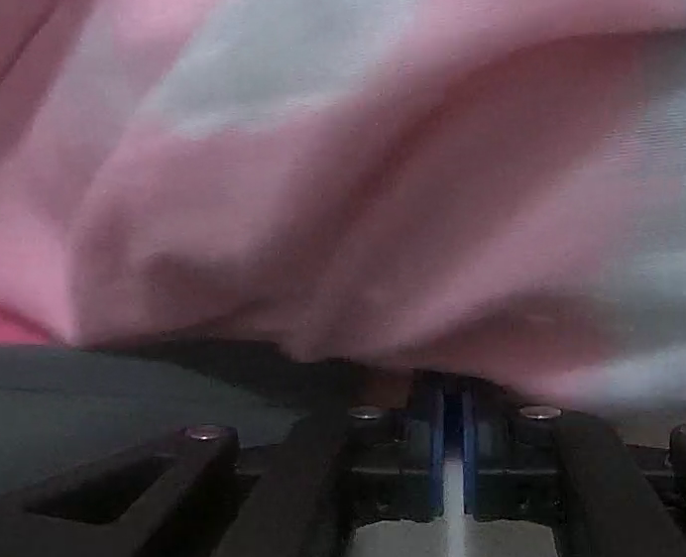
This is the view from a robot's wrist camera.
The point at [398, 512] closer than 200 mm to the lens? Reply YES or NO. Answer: YES
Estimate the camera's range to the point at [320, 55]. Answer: Approximately 104 mm
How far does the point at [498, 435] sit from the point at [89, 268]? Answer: Approximately 105 mm
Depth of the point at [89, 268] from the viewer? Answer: Approximately 164 mm
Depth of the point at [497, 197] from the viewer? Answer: Approximately 108 mm
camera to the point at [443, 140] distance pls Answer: Approximately 107 mm
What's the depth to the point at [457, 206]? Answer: Approximately 111 mm
